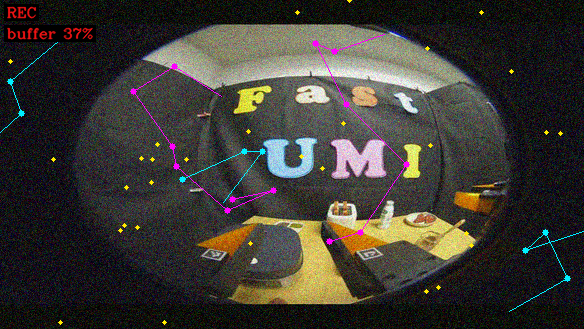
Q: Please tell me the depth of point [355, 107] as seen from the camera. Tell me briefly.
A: 83.7 cm.
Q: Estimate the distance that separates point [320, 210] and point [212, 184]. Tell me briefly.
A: Roughly 81.5 cm.
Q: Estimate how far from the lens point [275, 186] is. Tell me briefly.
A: Roughly 95.0 cm from the viewpoint.
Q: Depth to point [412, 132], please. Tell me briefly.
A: 70.8 cm, roughly.
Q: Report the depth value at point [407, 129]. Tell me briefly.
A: About 72.1 cm from the camera.
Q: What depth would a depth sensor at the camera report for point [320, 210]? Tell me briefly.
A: Somewhere near 89.6 cm.
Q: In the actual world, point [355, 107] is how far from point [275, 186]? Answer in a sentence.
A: The distance is about 80.9 cm.
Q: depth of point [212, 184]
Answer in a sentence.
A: It's about 98.9 cm away.
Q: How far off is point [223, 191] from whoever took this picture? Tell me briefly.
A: Roughly 98.3 cm from the viewpoint.
